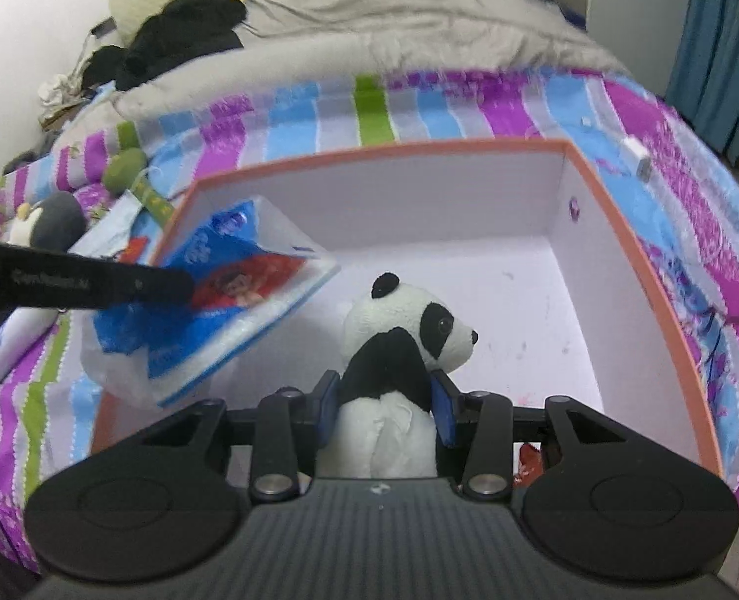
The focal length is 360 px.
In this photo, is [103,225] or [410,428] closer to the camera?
[410,428]

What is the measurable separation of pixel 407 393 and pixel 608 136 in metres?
0.54

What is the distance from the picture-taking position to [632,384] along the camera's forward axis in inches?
7.69

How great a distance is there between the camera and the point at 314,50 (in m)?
0.52

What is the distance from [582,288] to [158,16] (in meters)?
1.33

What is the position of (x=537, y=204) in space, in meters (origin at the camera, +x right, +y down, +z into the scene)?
(0.158, -0.089, 0.310)

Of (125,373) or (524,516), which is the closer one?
(524,516)

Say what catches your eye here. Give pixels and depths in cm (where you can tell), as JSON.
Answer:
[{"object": "panda plush", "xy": [401, 351], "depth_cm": 13.1}, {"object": "penguin plush", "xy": [51, 218]}]

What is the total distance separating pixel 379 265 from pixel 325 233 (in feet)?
0.20

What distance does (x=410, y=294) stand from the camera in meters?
0.14

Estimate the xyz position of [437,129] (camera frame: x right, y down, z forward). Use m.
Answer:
(0.095, -0.241, 0.473)

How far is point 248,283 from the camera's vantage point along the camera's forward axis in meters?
0.19

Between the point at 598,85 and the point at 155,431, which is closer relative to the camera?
the point at 155,431

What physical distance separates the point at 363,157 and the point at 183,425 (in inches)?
10.12

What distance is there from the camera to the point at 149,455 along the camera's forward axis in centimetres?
5.8

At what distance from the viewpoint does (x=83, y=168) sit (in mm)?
549

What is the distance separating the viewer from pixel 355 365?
13.2cm

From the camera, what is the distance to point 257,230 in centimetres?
19.5
